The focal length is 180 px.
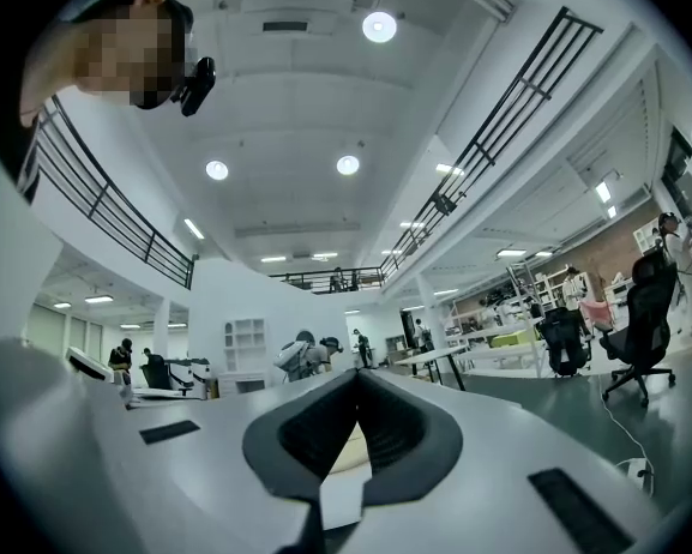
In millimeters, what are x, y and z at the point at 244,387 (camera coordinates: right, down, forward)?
(-2185, 2306, 3210)

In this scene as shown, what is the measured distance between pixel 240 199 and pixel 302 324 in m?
4.569

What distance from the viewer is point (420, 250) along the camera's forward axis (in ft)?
12.559

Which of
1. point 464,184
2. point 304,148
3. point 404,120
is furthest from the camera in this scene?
point 304,148

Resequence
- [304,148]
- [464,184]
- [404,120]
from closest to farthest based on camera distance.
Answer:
[464,184]
[404,120]
[304,148]

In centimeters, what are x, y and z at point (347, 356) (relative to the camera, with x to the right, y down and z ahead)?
(1.0, 188.9, 406.5)

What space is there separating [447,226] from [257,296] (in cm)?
440.9

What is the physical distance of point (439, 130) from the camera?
3.002m

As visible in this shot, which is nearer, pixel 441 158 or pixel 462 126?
pixel 462 126

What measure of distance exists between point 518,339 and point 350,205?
628.4cm

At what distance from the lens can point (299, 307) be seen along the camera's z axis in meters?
4.346

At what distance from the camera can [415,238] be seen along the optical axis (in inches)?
176.97

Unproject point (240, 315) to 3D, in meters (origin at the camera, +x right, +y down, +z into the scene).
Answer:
(-2.485, 0.896, 3.917)

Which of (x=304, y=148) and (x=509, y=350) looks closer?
(x=509, y=350)

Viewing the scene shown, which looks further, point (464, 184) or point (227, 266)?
point (227, 266)

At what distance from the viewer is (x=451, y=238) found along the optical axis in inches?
115.84

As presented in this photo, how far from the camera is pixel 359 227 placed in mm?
7557

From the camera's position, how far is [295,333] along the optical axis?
4.051 meters

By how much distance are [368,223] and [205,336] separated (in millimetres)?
6697

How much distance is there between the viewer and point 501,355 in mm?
2266

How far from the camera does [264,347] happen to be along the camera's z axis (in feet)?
12.224

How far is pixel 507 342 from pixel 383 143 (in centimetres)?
570.4

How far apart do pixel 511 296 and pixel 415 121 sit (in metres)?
4.264
